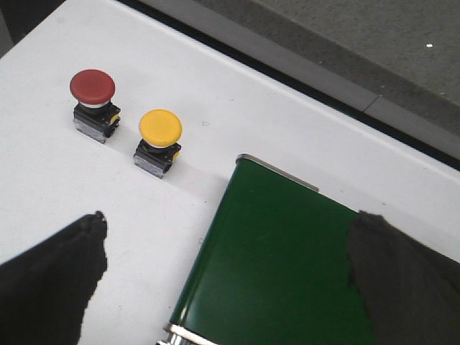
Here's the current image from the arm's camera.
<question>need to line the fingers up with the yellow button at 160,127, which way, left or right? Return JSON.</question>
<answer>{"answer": "left"}</answer>
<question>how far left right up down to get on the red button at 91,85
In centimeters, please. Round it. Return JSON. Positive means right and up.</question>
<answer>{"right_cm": -12, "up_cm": 2}</answer>
